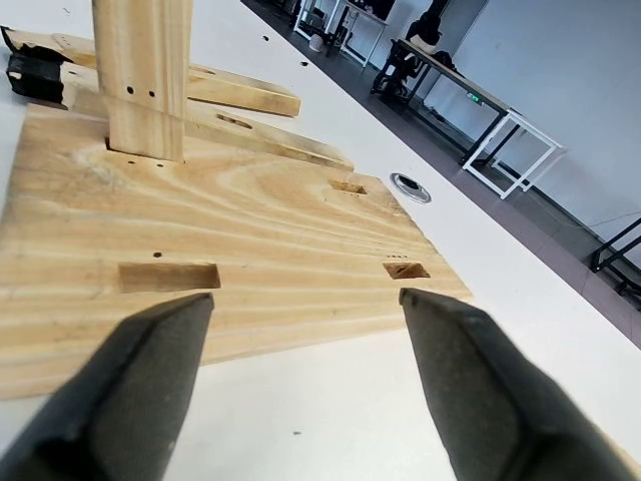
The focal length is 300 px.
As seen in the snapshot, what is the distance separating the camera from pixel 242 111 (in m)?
0.322

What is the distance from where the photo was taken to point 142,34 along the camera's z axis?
146 millimetres

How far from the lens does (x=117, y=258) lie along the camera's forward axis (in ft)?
0.436

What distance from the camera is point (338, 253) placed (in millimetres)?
204

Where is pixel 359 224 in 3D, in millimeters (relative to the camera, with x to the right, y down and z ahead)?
(34, -33, 241)

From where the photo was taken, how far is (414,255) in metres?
0.251

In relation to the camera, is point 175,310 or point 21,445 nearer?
point 21,445

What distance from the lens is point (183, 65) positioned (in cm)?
16.1

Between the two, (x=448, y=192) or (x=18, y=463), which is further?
(x=448, y=192)

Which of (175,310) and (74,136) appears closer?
(175,310)

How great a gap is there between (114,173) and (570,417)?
20.2 centimetres

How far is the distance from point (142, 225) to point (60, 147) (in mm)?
67

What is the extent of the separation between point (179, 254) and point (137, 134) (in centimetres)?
8.3

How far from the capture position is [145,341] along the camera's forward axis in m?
0.064

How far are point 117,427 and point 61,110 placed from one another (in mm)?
209

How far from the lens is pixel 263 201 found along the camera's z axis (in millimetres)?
203

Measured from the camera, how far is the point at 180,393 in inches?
3.12

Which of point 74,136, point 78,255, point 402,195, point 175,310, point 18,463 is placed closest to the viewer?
point 18,463

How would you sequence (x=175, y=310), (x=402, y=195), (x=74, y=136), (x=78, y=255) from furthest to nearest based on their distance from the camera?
(x=402, y=195)
(x=74, y=136)
(x=78, y=255)
(x=175, y=310)

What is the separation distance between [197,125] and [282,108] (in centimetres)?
16.3

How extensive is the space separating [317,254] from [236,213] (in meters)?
0.056

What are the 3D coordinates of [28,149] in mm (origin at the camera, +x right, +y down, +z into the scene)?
(-144, -59, 151)

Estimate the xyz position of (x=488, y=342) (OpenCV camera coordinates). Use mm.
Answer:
(35, 16, 62)
